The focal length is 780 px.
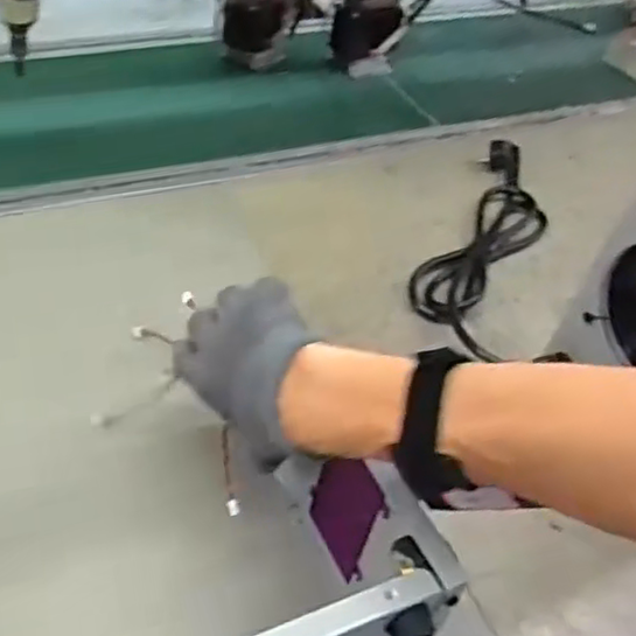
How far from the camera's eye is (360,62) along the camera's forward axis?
113.7 cm

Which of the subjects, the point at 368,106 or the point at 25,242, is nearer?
the point at 25,242

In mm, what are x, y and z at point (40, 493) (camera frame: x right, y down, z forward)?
(-214, 134, 583)

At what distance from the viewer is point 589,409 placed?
1.121 feet

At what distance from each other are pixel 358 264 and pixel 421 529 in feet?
1.381

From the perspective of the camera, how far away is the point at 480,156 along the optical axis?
983mm

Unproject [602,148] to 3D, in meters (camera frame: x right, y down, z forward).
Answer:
(0.382, -0.234, 1.103)

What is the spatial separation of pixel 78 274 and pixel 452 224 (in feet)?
1.410

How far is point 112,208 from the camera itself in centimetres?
84.3

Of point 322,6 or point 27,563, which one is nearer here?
point 27,563

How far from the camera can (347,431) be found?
0.396 m

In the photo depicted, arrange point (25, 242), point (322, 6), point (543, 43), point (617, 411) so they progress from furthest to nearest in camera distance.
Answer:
point (543, 43), point (322, 6), point (25, 242), point (617, 411)

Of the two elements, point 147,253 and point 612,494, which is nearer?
point 612,494

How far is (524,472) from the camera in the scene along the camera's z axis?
0.356 meters

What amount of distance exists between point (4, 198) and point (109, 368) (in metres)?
0.285

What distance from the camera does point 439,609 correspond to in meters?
0.433

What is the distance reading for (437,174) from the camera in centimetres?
96.8

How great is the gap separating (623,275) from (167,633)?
43.2 centimetres

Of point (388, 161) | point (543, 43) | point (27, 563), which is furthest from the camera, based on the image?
point (543, 43)

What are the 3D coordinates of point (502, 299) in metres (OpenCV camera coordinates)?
(0.183, -0.021, 0.820)

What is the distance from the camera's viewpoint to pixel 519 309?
80.2 cm

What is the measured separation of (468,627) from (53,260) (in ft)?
1.635

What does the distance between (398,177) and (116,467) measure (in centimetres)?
52.8
